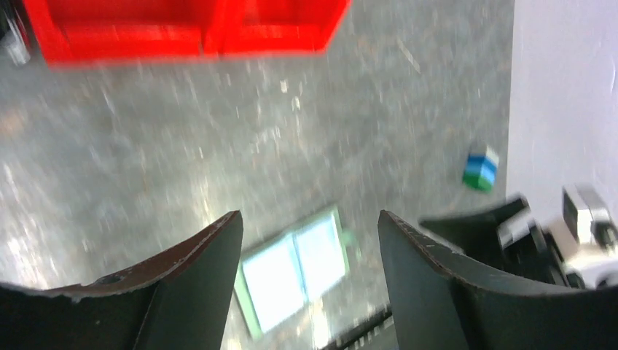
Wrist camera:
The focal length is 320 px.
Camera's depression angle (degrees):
53
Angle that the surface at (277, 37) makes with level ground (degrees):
42
